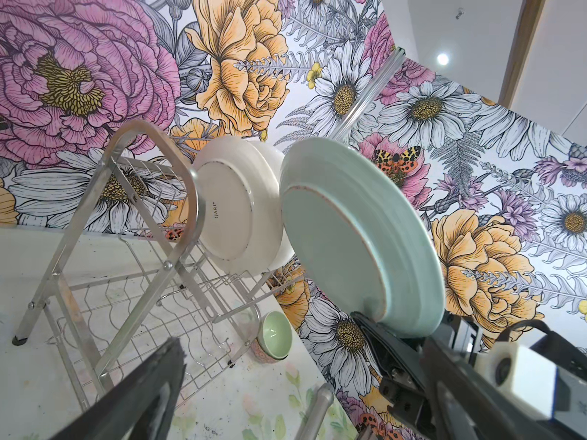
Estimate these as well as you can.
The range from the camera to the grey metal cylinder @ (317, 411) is 65.0 cm.
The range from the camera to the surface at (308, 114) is 83.5 cm.
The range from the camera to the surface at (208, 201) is 36.1 cm.
